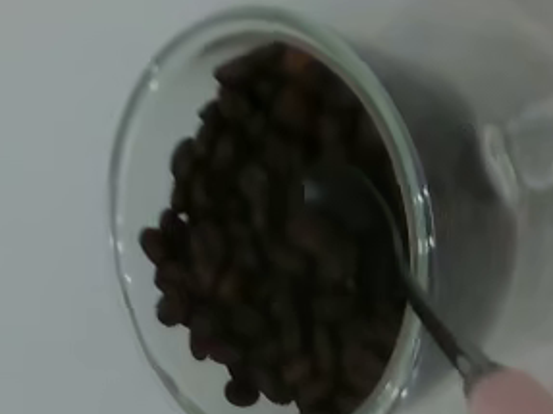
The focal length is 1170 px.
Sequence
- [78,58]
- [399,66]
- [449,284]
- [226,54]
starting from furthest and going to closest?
[78,58], [399,66], [226,54], [449,284]

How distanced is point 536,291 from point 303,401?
0.07 m

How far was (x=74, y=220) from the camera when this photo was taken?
40.0cm

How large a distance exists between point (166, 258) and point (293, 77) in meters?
0.05

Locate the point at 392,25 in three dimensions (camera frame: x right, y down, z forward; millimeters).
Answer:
(28, -44, 296)

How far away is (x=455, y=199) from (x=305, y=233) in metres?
0.03

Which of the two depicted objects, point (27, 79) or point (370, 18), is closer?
point (370, 18)

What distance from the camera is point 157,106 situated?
0.25 meters

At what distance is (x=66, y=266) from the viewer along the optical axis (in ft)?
1.33

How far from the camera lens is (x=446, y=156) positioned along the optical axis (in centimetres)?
21.4

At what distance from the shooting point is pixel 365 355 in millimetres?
221

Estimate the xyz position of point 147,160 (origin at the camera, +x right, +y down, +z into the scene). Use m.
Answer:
(-0.028, -0.010, 0.253)

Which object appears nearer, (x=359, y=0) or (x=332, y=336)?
(x=332, y=336)

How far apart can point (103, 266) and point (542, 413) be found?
262 millimetres

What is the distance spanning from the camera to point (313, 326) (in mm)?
229

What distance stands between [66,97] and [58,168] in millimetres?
25

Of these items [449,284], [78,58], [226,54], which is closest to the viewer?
[449,284]

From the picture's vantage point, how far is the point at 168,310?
0.24 metres

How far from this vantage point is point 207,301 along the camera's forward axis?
242 mm

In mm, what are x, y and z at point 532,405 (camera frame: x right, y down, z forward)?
(31, 24, 146)

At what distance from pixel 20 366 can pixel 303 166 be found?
0.24 m

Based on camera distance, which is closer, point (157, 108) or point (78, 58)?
point (157, 108)

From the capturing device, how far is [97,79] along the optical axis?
38.4cm
